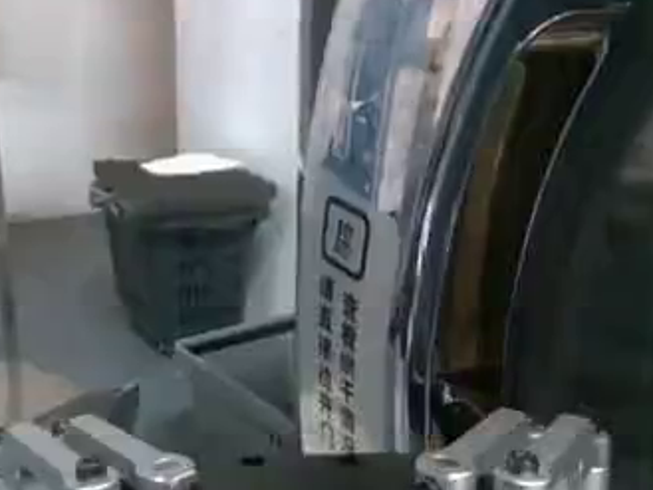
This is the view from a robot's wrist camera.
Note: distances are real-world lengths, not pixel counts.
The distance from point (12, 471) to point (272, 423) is 67.3 cm.
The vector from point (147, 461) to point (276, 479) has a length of 2.8 cm.
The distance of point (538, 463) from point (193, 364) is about 87.4 cm.
